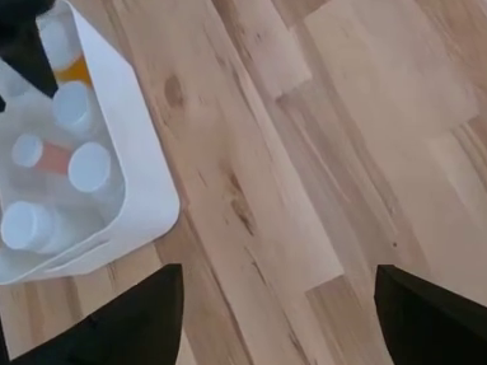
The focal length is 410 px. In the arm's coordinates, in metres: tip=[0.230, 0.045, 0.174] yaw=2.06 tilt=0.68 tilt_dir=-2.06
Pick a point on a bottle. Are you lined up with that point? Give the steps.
Bottle: at (40, 229)
Going straight down, the gripper lands at: (376, 286)
Gap right in the picture: about -0.222 m
Gap up in the picture: about 0.040 m
Picture right, in the arm's axes = (cos(yaw), sin(yaw)) = (cos(2.06), sin(2.06)) = (-0.470, 0.883)
Picture up, in the arm's axes = (-sin(yaw), cos(yaw)) = (-0.883, -0.470)
Move = gap right * picture right + gap up * picture up = -0.222 * (-0.470, 0.883) + 0.040 * (-0.883, -0.470) = (0.069, -0.215) m
Goal = tip + move = (0.230, 0.045) + (0.069, -0.215) = (0.299, -0.170) m
Distance to move = sqrt(0.069^2 + (-0.215)^2) = 0.226 m
Lined up (within 0.02 m)? 0.226 >= 0.02, so no
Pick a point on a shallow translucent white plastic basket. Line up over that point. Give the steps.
Shallow translucent white plastic basket: at (144, 220)
Going straight down, the gripper lands at: (376, 286)
Gap right in the picture: about -0.148 m
Gap up in the picture: about 0.045 m
Picture right, in the arm's axes = (cos(yaw), sin(yaw)) = (cos(2.06), sin(2.06)) = (-0.470, 0.883)
Picture up, in the arm's axes = (-sin(yaw), cos(yaw)) = (-0.883, -0.470)
Move = gap right * picture right + gap up * picture up = -0.148 * (-0.470, 0.883) + 0.045 * (-0.883, -0.470) = (0.030, -0.152) m
Goal = tip + move = (0.230, 0.045) + (0.030, -0.152) = (0.260, -0.107) m
Distance to move = sqrt(0.030^2 + (-0.152)^2) = 0.155 m
Lined up before moving (within 0.02 m)? 0.155 >= 0.02, so no
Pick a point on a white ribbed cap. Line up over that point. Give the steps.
White ribbed cap: at (59, 36)
Going straight down, the gripper lands at: (376, 286)
Gap right in the picture: about -0.218 m
Gap up in the picture: about 0.192 m
Picture right, in the arm's axes = (cos(yaw), sin(yaw)) = (cos(2.06), sin(2.06)) = (-0.470, 0.883)
Picture up, in the arm's axes = (-sin(yaw), cos(yaw)) = (-0.883, -0.470)
Move = gap right * picture right + gap up * picture up = -0.218 * (-0.470, 0.883) + 0.192 * (-0.883, -0.470) = (-0.067, -0.283) m
Goal = tip + move = (0.230, 0.045) + (-0.067, -0.283) = (0.163, -0.238) m
Distance to move = sqrt((-0.067)^2 + (-0.283)^2) = 0.291 m
Lined up before moving (within 0.02 m)? 0.291 >= 0.02, so no
